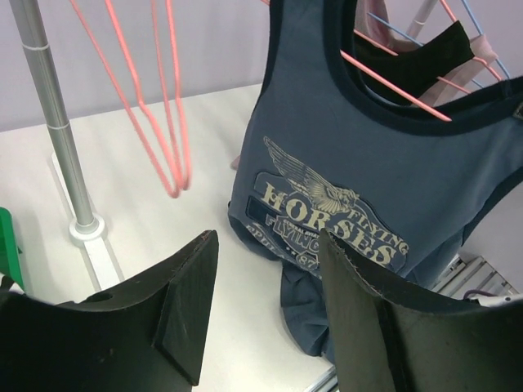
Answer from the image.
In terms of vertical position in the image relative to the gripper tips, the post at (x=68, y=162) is further up.
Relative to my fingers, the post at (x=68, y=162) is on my left.
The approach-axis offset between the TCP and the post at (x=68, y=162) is 21.1 cm.
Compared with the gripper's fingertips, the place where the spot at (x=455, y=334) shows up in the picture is lower.
